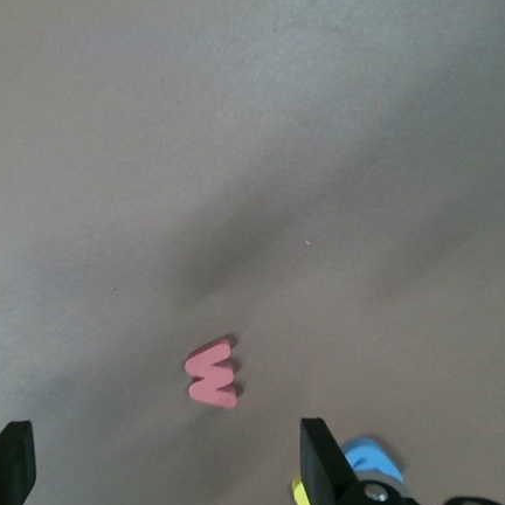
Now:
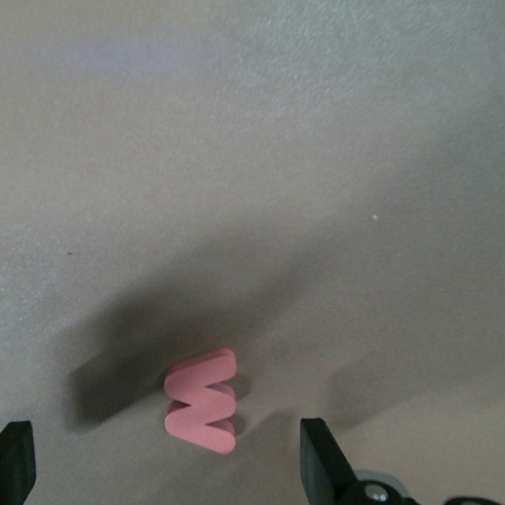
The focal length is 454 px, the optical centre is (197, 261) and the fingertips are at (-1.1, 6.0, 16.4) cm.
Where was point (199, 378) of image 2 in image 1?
[208, 359]
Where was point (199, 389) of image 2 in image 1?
[208, 367]
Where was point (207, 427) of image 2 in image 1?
[217, 391]
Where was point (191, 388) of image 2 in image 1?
[203, 366]
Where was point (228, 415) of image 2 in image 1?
[229, 382]
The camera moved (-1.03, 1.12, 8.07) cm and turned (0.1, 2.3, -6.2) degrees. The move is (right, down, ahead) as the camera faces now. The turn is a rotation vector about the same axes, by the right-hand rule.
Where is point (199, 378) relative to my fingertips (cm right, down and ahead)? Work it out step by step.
Match in image 1: (208, 359)
Lens distortion: small
Corrected for the turn = (208, 359) rotated by (-0.1, -2.3, 6.2) degrees = (179, 359)
Shift in x = 179 − 199 = -20 px
Pixels from centre = 179 − 197 = -18 px
Depth = (focal length × move right − pixels from centre × move ahead) ÷ shift = (454 × (-1.03) − (-18) × 8.07) ÷ (-20) = (-467.62 − (-145.26)) ÷ (-20) = -322.36 ÷ (-20) = 16.1 cm
Right of the camera = (x − centre x) × depth ÷ focal length = (199 − 197) × 16.1 ÷ 454 = 0.1 cm
Down from the camera = (y − centre y) × depth ÷ focal length = (378 − 261) × 16.1 ÷ 454 = 4.1 cm
From the fingertips = (right, down, depth) − fingertips = (0.1, 4.1, 16.1) − (-1.1, 6.0, 16.4) = (1.2, -1.9, -0.3) cm
Would closing now pinch that exact spot? no
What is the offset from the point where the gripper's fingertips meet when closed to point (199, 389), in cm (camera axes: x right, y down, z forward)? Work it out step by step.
Match in image 1: (208, 367)
Lens distortion: small
Corrected for the turn = (208, 367) rotated by (-0.1, -2.3, 6.2) degrees = (178, 367)
Shift in y = 367 − 389 = -22 px
Pixels from centre = 367 − 261 = 106 px
Depth = (focal length × move down − pixels from centre × move ahead) ÷ shift = (454 × 1.12 − 106 × 8.07) ÷ (-22) = (508.48 − 855.42) ÷ (-22) = -346.94 ÷ (-22) = 15.8 cm
Right of the camera = (x − centre x) × depth ÷ focal length = (199 − 197) × 15.8 ÷ 454 = 0.1 cm
Down from the camera = (y − centre y) × depth ÷ focal length = (389 − 261) × 15.8 ÷ 454 = 4.5 cm
From the fingertips = (right, down, depth) − fingertips = (0.1, 4.5, 15.8) − (-1.1, 6.0, 16.4) = (1.2, -1.5, -0.6) cm
Would closing now pinch that exact spot? maybe
